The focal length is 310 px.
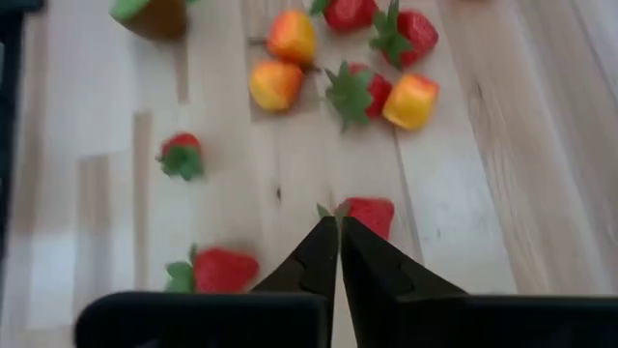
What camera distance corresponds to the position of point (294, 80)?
7.60 inches

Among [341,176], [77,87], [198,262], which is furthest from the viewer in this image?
[77,87]

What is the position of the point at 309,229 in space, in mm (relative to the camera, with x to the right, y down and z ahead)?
(0, 33, 187)

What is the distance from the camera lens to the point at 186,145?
0.191m

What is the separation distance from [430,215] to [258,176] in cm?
10.6

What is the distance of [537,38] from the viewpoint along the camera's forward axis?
190 millimetres

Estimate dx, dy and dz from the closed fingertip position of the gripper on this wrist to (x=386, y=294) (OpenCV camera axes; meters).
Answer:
(0.005, 0.005, -0.048)

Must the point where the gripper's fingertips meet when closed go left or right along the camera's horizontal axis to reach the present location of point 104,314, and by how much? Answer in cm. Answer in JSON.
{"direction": "left", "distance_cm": 3.4}

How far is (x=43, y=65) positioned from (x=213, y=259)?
22.3cm

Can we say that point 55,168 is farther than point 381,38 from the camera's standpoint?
Yes

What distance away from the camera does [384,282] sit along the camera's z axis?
0.062 m

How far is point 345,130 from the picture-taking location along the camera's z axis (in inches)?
7.75

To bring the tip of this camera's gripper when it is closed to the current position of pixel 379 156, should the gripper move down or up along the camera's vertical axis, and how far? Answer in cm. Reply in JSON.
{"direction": "up", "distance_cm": 3.0}

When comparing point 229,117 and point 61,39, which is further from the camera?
point 61,39

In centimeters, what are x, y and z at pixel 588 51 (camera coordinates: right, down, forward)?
(16.5, -7.3, 18.3)

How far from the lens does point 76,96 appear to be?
23.6 centimetres

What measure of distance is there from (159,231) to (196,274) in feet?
0.185

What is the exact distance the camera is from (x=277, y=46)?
192 mm

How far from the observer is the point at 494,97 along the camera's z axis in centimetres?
18.7

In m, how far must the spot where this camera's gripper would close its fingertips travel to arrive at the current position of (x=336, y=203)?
0.079

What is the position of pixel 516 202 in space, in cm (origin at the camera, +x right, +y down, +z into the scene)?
(11.5, 1.5, 17.2)

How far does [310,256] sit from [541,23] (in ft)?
0.713

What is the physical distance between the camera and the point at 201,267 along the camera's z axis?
0.164 meters

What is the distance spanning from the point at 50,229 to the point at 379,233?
22.2 cm

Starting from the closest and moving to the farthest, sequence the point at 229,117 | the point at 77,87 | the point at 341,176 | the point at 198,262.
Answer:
the point at 198,262
the point at 341,176
the point at 229,117
the point at 77,87

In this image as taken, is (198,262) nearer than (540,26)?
Yes

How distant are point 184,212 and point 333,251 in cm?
15.2
